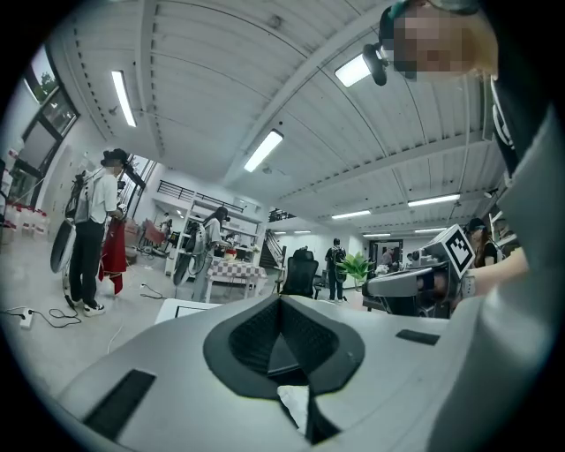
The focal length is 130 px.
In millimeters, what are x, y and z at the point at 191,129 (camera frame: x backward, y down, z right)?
(-1935, -1853, -1786)

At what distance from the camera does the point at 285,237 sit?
5061 mm

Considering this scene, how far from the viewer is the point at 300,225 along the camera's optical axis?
4.940 metres

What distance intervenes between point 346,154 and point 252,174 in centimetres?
232.1

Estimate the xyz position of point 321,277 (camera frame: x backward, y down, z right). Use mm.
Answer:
(-5346, 2251, 1625)

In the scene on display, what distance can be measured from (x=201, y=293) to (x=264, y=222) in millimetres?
2748

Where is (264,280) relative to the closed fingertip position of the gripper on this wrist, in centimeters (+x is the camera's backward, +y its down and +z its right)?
(-194.3, 84.5, -31.9)

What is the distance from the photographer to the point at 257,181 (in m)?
3.681

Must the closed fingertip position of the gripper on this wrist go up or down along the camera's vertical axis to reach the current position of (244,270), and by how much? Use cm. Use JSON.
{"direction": "down", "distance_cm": 64.0}

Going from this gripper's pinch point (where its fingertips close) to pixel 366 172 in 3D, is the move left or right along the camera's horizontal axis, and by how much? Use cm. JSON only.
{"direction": "right", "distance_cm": 158.5}

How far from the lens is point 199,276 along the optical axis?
5.422 feet

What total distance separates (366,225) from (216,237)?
18.652ft

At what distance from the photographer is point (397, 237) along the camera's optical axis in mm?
4570

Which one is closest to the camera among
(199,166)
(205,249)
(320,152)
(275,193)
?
(205,249)

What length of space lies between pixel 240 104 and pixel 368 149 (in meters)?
2.177

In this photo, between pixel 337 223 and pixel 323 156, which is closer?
pixel 323 156

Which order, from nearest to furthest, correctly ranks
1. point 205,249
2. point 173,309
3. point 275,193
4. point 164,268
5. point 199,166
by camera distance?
point 173,309 → point 205,249 → point 164,268 → point 199,166 → point 275,193

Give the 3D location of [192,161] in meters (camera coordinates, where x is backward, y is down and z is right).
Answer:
(-2.981, -1.697, -2.438)

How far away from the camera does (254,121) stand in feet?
5.855

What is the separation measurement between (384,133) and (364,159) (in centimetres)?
64.9

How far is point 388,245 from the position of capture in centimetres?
462.8

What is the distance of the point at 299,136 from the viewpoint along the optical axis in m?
1.983

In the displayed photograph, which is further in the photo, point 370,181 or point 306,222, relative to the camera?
point 306,222

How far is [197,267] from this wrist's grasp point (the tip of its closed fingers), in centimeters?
213.0

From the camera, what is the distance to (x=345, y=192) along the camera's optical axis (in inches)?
133.67

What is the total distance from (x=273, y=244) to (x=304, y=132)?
3921mm
